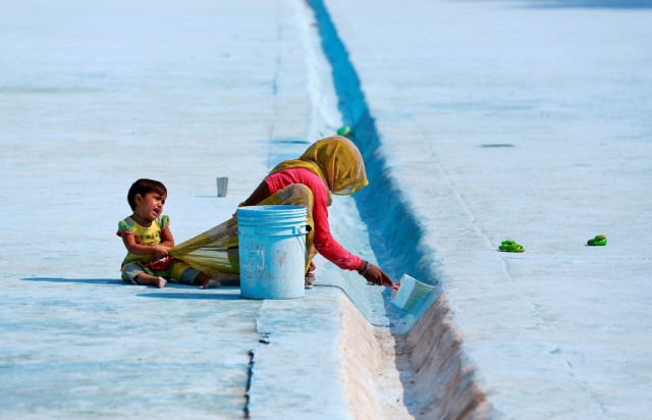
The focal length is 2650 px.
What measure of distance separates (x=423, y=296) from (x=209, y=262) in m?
1.50

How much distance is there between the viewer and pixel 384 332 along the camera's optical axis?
1596cm

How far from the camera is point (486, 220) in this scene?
19.9m

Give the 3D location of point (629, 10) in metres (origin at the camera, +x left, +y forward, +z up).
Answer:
(-8.56, 74.75, 5.63)

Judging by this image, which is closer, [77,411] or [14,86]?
[77,411]

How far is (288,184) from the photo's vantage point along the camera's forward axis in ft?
49.4

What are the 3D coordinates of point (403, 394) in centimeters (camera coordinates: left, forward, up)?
(-39, 1330, -92)

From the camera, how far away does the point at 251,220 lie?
1427cm

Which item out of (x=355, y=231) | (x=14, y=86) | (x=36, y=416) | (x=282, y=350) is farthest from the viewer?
(x=14, y=86)

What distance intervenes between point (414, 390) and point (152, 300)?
5.73 ft

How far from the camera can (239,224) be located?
1445 cm

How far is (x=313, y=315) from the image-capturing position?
13.7 metres

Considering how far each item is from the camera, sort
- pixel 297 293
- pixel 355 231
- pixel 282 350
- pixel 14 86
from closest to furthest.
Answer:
1. pixel 282 350
2. pixel 297 293
3. pixel 355 231
4. pixel 14 86

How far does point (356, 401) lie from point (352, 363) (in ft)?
3.63

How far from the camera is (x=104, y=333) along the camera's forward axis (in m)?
12.7

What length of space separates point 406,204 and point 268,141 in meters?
6.21

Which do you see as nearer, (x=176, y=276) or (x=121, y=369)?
(x=121, y=369)

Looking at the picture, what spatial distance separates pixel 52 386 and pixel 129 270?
4051 millimetres

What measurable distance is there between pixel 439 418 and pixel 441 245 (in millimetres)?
6095

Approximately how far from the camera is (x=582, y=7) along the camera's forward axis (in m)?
78.0

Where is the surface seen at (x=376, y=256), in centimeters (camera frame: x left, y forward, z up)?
(-40, 2080, -36)

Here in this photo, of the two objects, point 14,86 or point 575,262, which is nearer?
point 575,262

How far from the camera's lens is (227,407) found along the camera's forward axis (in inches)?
417
